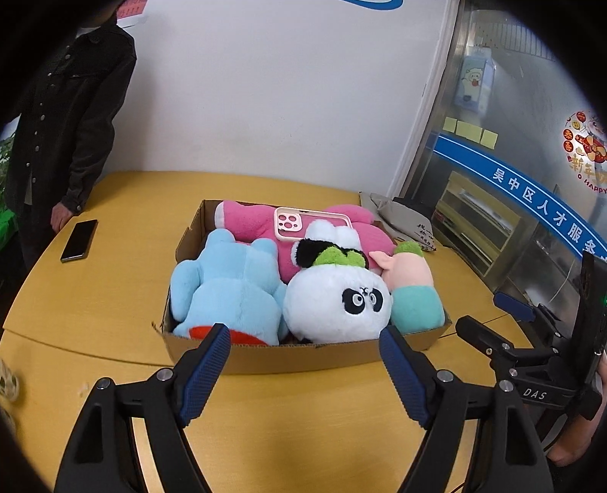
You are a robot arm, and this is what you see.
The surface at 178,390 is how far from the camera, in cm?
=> Somewhere near 6.5 centimeters.
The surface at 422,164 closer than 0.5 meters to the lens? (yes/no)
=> no
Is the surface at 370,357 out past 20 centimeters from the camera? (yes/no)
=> yes
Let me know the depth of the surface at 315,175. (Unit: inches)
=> Roughly 39.5 inches from the viewpoint.
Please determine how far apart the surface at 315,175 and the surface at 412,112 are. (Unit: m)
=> Around 0.574 meters.
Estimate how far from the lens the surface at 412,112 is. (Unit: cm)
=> Estimated at 89.8 centimeters.
